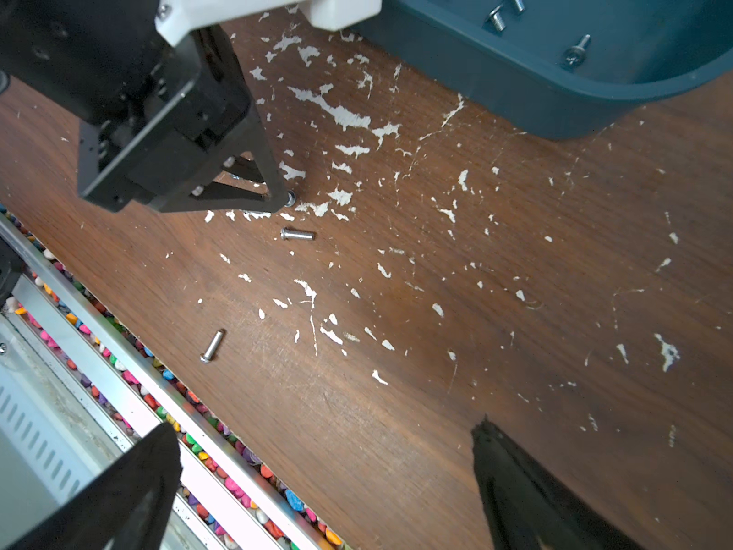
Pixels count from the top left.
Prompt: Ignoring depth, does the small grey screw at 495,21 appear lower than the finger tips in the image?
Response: no

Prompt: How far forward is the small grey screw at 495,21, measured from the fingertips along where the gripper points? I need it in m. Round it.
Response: roughly 0.18 m

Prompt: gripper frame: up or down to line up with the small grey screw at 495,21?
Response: up

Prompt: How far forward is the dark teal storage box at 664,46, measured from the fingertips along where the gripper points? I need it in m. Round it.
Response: roughly 0.14 m

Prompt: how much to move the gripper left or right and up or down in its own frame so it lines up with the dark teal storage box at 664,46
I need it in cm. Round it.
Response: 19 cm to the right, then 11 cm up

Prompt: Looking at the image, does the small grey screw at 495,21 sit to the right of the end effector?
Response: yes

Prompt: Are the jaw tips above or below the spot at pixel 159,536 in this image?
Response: above

